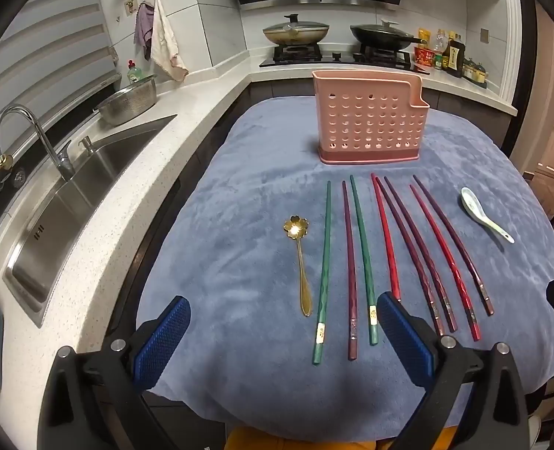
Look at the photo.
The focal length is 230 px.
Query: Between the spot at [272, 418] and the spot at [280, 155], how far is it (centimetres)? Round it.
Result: 39 centimetres
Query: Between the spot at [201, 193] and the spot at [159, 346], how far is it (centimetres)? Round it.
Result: 31 centimetres
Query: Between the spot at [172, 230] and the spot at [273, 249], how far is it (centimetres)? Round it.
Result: 16 centimetres
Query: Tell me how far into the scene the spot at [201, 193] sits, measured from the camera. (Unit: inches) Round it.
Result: 14 inches
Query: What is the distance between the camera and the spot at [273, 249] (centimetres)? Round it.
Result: 26 centimetres
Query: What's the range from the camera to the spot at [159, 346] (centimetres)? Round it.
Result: 7 centimetres
